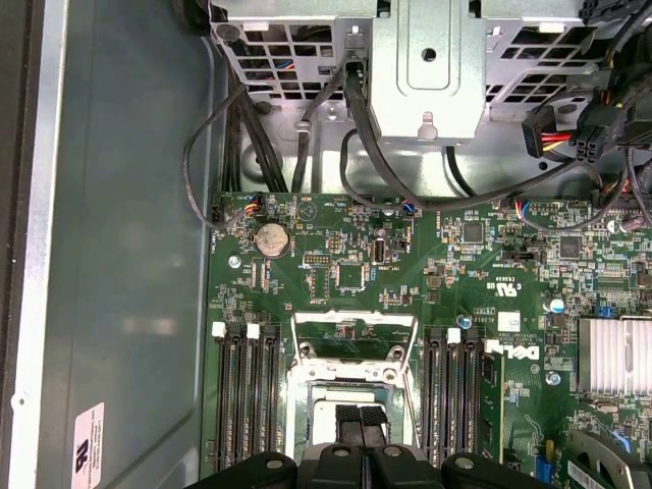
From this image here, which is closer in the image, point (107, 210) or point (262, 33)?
point (107, 210)

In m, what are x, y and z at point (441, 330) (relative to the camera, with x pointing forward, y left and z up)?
(0.236, -0.068, -0.047)

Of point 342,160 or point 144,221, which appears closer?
point 144,221

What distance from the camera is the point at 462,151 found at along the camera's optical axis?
0.26 m

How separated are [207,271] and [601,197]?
0.24 metres

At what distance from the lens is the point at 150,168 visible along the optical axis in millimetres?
182

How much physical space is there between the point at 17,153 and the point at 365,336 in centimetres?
19.2

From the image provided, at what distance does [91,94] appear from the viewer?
5.40 inches

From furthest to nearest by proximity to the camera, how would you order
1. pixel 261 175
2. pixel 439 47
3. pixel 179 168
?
pixel 261 175, pixel 179 168, pixel 439 47

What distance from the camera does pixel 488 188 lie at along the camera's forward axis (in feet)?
0.85

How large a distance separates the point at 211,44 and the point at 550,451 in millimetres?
314

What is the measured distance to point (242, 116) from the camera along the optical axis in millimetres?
264

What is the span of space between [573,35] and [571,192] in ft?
0.35

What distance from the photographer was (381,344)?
24.5 cm

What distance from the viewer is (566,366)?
23.8cm

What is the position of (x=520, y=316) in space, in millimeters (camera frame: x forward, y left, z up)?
(242, -117, -40)

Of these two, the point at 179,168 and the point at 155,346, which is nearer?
the point at 155,346

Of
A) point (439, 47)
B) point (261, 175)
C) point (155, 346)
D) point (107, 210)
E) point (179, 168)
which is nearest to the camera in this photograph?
point (107, 210)

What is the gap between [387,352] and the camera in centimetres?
24.5

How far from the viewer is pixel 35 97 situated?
0.355 feet

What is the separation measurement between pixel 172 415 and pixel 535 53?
0.859 ft

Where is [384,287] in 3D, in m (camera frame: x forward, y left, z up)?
(0.247, -0.036, -0.023)

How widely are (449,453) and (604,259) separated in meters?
0.15
